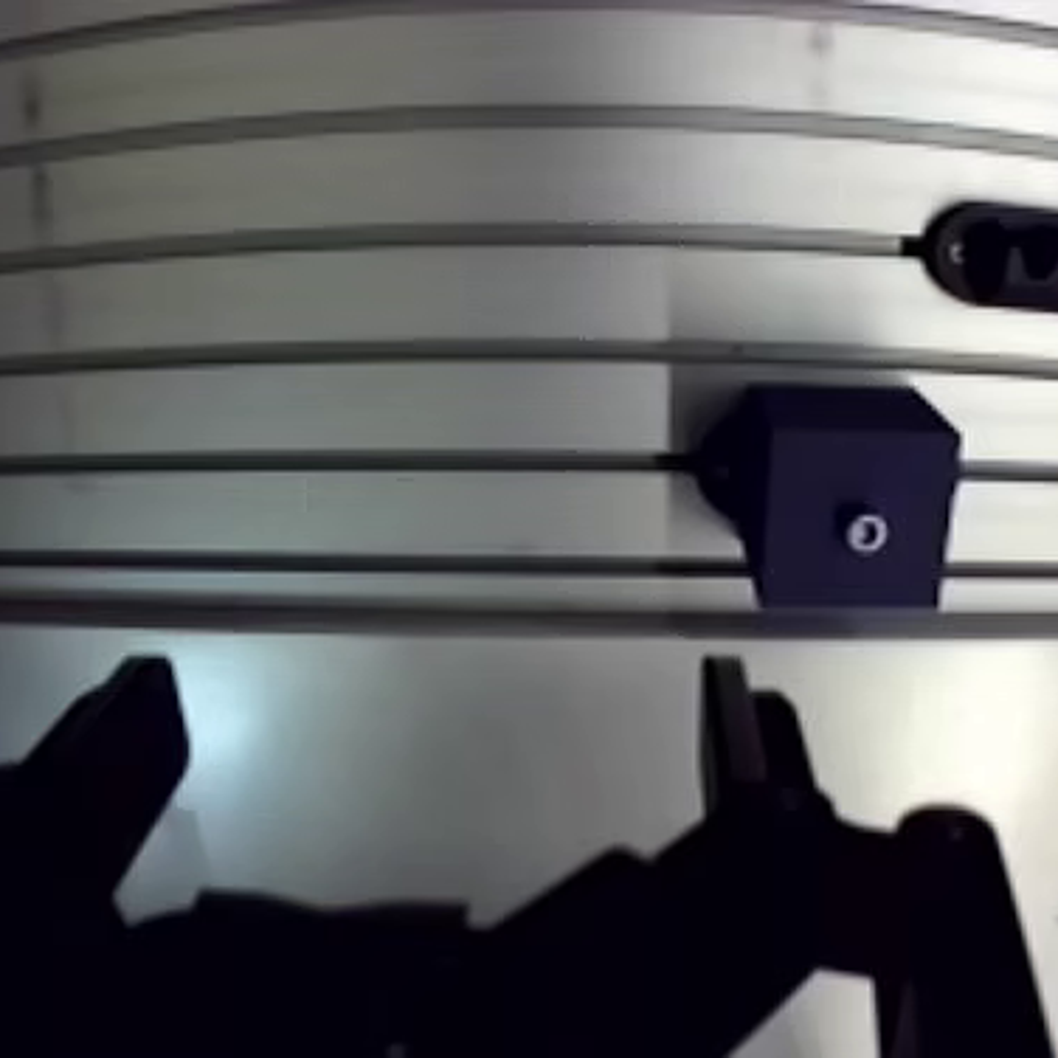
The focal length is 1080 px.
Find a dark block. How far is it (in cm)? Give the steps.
Position in the image: (825, 460)
Edge pixels: (825, 389), (825, 606)
Apparent size = 606 - 389 = 217 px
Real size ≈ 8.8 cm
Distance from the camera = focal length · real size / apparent size = 1080 · 8.8 / 217 = 43.8 cm
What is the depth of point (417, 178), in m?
0.420
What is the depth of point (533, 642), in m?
0.495
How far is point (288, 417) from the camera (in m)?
0.460
